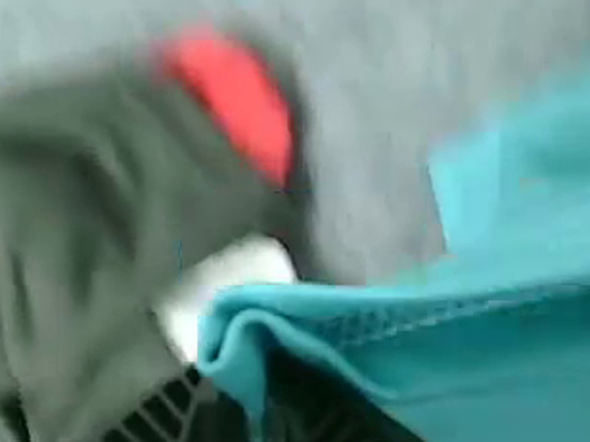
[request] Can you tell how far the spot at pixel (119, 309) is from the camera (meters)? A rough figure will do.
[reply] 0.27m
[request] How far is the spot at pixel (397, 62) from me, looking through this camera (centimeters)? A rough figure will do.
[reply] 29cm
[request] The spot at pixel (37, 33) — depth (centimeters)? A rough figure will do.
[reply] 33cm
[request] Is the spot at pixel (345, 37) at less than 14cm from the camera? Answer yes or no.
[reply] no
